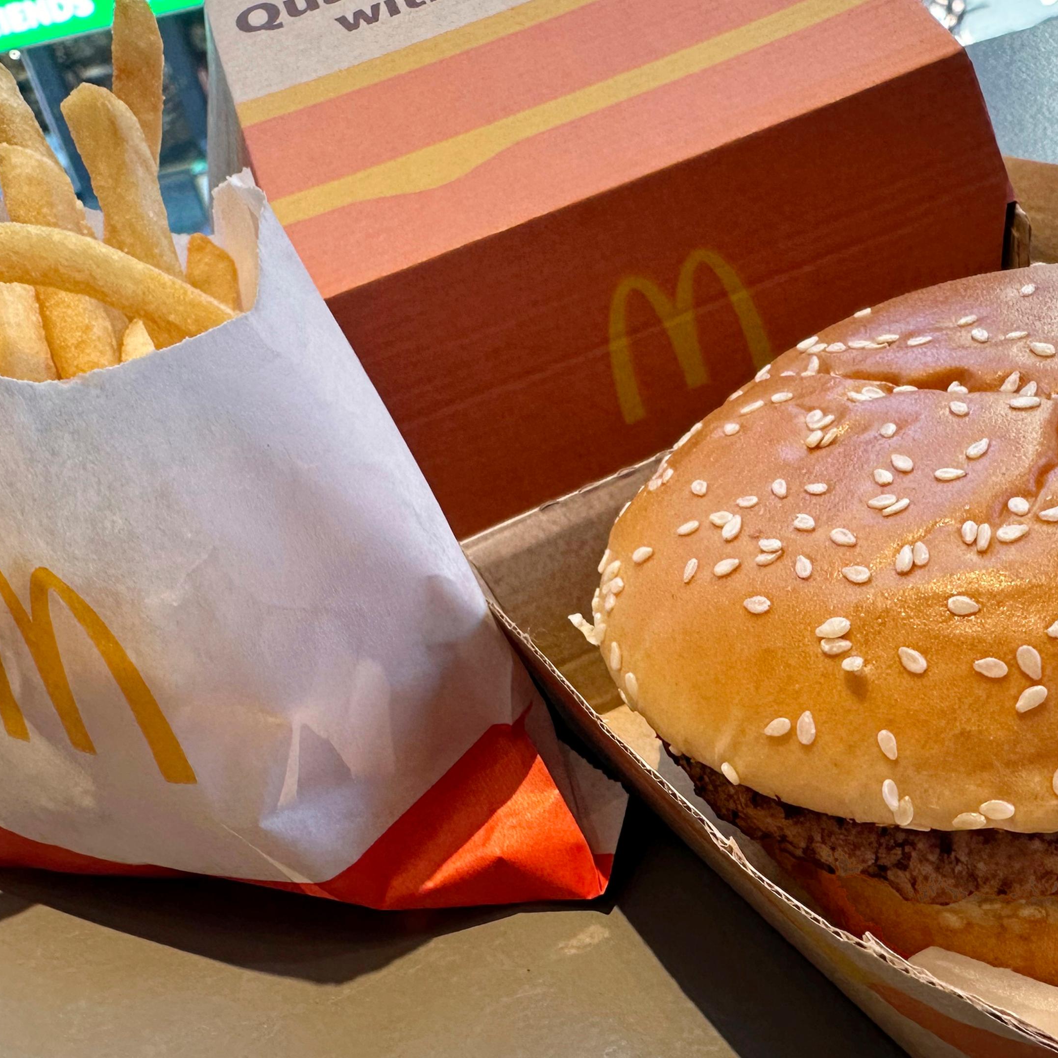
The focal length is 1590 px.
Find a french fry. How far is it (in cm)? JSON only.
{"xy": [60, 307], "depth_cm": 19.7}
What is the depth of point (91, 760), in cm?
19.2
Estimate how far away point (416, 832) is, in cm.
20.4
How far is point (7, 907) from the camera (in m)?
0.217
